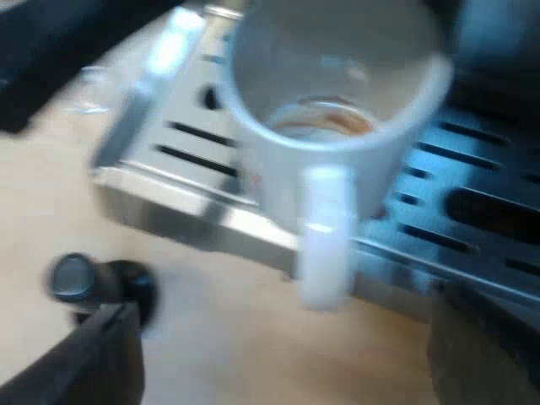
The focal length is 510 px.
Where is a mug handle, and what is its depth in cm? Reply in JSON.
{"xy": [325, 269], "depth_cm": 17.3}
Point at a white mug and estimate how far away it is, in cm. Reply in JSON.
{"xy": [383, 38], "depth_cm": 20.4}
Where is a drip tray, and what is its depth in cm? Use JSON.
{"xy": [460, 223], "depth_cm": 25.5}
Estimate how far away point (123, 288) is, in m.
0.29
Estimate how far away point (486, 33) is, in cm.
25.1
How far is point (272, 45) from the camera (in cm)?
21.2
